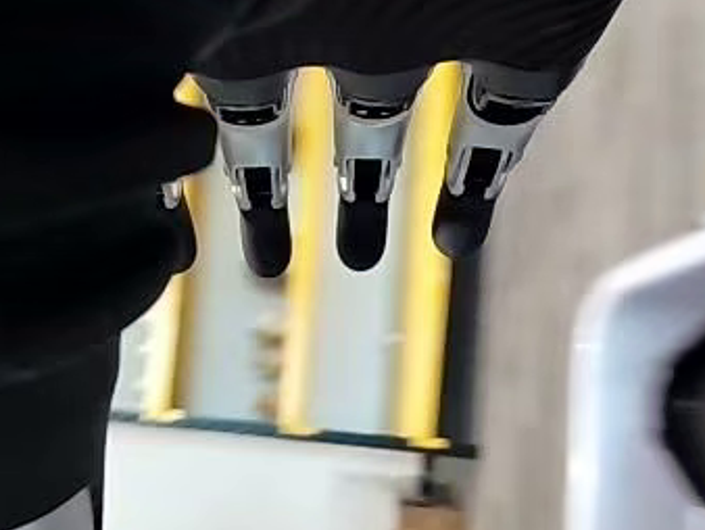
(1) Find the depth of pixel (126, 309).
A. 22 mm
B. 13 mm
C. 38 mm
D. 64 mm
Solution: D.
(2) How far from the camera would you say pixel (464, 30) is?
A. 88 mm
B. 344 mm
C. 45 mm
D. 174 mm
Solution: A.
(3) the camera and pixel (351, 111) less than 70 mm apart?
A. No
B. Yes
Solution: A.
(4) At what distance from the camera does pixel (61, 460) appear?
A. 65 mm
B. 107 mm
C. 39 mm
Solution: A.
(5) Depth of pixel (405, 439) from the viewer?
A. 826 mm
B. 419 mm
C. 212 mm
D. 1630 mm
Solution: D.
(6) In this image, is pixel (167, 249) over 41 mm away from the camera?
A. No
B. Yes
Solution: B.
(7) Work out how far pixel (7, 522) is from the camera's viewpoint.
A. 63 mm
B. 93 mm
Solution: A.
